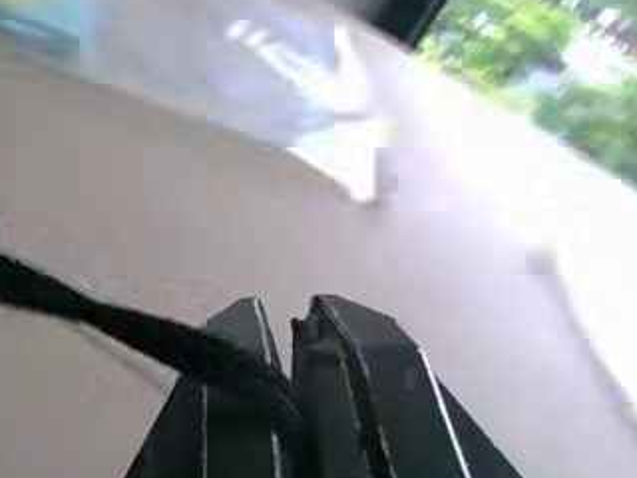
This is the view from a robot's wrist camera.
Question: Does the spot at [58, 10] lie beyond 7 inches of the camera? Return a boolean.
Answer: true

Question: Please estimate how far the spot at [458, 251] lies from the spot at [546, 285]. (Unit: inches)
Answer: 2.0 inches

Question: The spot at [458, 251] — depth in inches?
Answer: 14.3 inches

